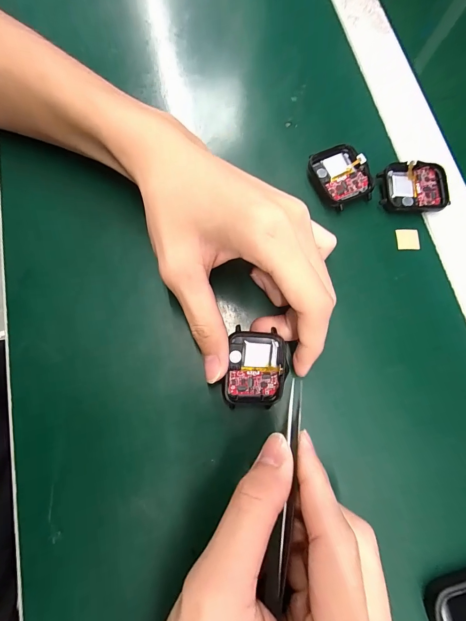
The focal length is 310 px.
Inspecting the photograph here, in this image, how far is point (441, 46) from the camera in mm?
703

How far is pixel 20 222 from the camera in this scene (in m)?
0.23

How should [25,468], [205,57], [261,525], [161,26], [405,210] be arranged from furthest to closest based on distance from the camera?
[205,57] > [161,26] > [405,210] > [25,468] > [261,525]

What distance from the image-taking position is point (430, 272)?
0.21 meters

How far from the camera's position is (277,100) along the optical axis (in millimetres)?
800

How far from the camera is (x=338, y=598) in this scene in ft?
0.36

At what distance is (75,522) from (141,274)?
15.9 centimetres

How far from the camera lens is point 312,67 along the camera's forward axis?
717mm

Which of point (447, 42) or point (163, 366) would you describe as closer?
point (163, 366)

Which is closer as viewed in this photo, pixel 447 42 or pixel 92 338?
pixel 92 338

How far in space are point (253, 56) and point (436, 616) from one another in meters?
0.92

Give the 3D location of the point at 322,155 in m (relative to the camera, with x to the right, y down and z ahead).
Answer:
(0.065, -0.113, 0.226)

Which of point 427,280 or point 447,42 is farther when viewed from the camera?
point 447,42

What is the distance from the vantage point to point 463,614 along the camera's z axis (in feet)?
0.54

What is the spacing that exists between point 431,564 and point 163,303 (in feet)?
0.72

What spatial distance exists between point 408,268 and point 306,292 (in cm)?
10.7

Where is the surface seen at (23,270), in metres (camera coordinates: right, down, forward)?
(-0.144, -0.028, 0.214)

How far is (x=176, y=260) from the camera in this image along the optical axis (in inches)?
6.67

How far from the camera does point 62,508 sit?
0.630 feet

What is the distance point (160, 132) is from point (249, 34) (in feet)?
2.24

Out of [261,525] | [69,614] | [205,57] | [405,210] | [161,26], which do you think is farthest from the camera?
[205,57]

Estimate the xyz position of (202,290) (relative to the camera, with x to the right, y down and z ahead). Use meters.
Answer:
(-0.017, -0.011, 0.172)

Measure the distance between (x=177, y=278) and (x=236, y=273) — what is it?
58 mm
